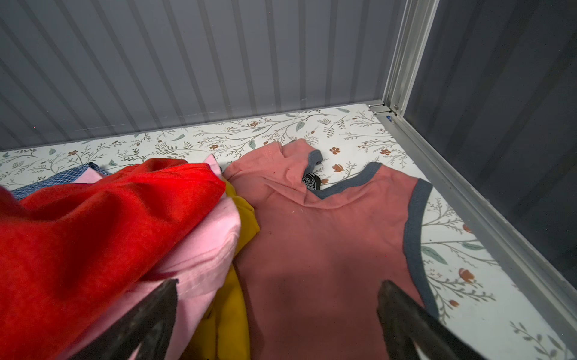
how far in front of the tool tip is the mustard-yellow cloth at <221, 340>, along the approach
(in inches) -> 0.5 inches
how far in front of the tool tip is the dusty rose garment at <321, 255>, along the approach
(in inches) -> 2.8 inches
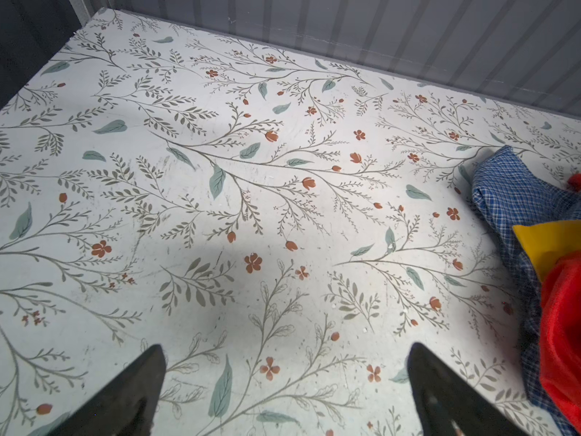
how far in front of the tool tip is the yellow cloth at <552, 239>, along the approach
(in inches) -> 5.0 inches
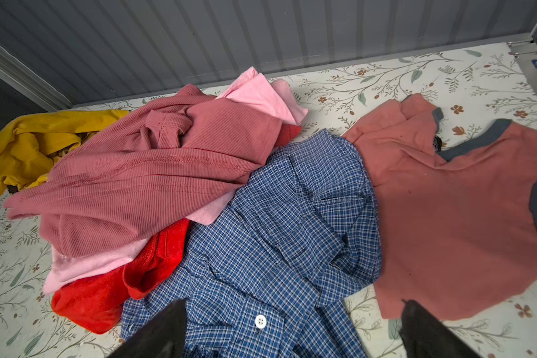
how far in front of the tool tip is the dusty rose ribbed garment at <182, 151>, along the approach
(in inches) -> 7.5 inches
